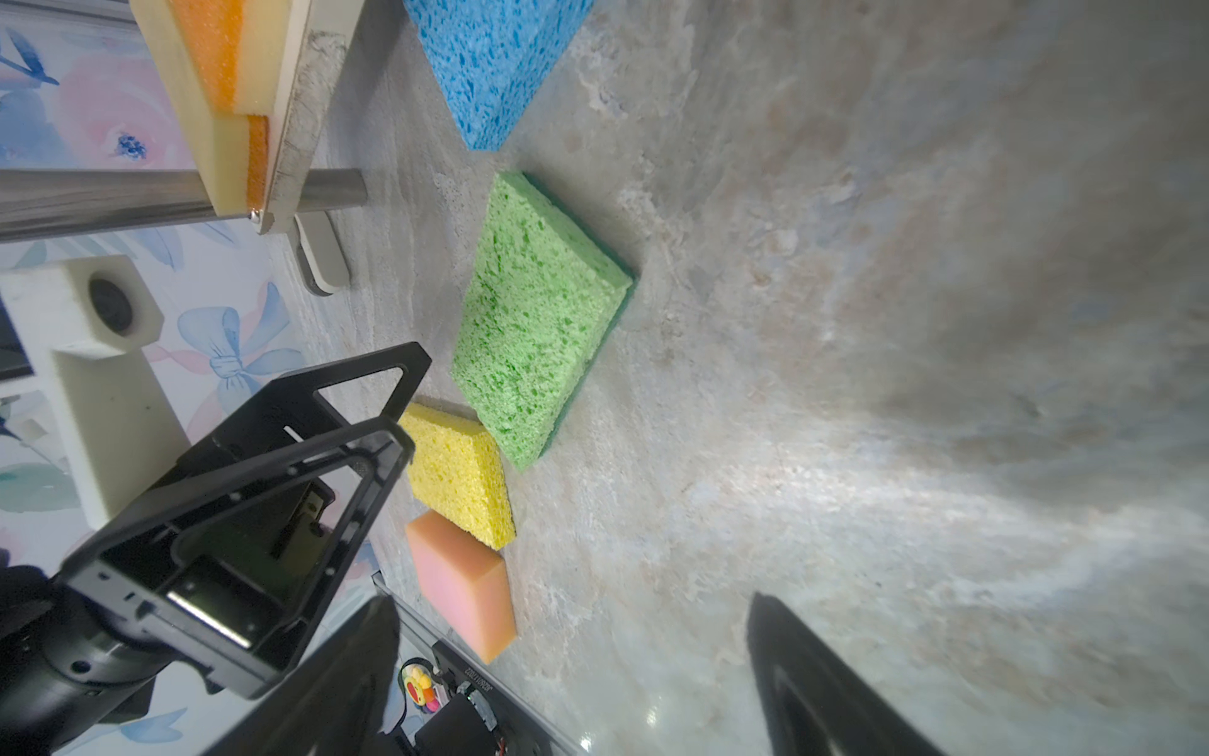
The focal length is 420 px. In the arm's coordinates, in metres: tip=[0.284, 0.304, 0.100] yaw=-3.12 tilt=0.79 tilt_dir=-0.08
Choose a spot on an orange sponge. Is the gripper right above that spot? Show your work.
Orange sponge: pixel (459, 568)
Spot straight below the gripper: (739, 460)
Error right in the image ≈ -0.170 m
Error up in the image ≈ -0.149 m
Image right, in the arm's axes = (cos(yaw), sin(yaw)) = (cos(-3.12), sin(-3.12)) = (-1.000, -0.022)
Image up, in the arm's axes = (-sin(yaw), cos(yaw)) = (0.022, -1.000)
Move = error right × image right + error up × image up = -0.170 × (-1.000, -0.022) + (-0.149) × (0.022, -1.000) = (0.167, 0.153) m
New position = tip + move = (0.284, 0.304) + (0.167, 0.153) = (0.451, 0.457) m
Distance to move = √(0.167² + 0.153²) = 0.226 m
Lined up (within 0.02 m)? 0.226 ≥ 0.02, so no
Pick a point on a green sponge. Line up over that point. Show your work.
Green sponge: pixel (548, 287)
Spot straight below the gripper: (739, 460)
Error right in the image ≈ -0.075 m
Error up in the image ≈ 0.051 m
Image right, in the arm's axes = (cos(yaw), sin(yaw)) = (cos(-3.12), sin(-3.12)) = (-1.000, -0.022)
Image up, in the arm's axes = (-sin(yaw), cos(yaw)) = (0.022, -1.000)
Move = error right × image right + error up × image up = -0.075 × (-1.000, -0.022) + 0.051 × (0.022, -1.000) = (0.076, -0.049) m
New position = tip + move = (0.284, 0.304) + (0.076, -0.049) = (0.360, 0.255) m
Distance to move = √(0.076² + (-0.049)²) = 0.090 m
Lined up already (within 0.02 m)? 0.090 ≥ 0.02, so no
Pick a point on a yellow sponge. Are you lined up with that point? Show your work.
Yellow sponge: pixel (455, 470)
Spot straight below the gripper: (739, 460)
Error right in the image ≈ -0.175 m
Error up in the image ≈ -0.078 m
Image right, in the arm's axes = (cos(yaw), sin(yaw)) = (cos(-3.12), sin(-3.12)) = (-1.000, -0.022)
Image up, in the arm's axes = (-sin(yaw), cos(yaw)) = (0.022, -1.000)
Move = error right × image right + error up × image up = -0.175 × (-1.000, -0.022) + (-0.078) × (0.022, -1.000) = (0.173, 0.082) m
New position = tip + move = (0.284, 0.304) + (0.173, 0.082) = (0.457, 0.386) m
Distance to move = √(0.173² + 0.082²) = 0.191 m
Lined up (within 0.02 m)? 0.191 ≥ 0.02, so no
